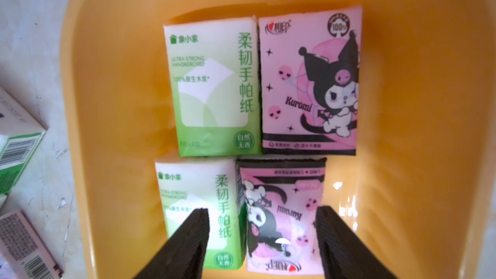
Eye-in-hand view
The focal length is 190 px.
Before grasping the pink packet at (281, 211), does the gripper need to go left?
Nope
how far left or right do the fingers have to go to be in line with the storage box at (81, 100)
In centimeters, please. Roughly is fine. Just the number. Use signs: + is right.
-8
From the hand camera, give the storage box at (81, 100)'s vertical offset from the gripper centerline. In centimeters, please. Roughly is fine. Just the number. Count up as positive.
+6
if the hand moves 3 centimetres straight ahead, does it still fall short of the storage box at (81, 100)
Nope
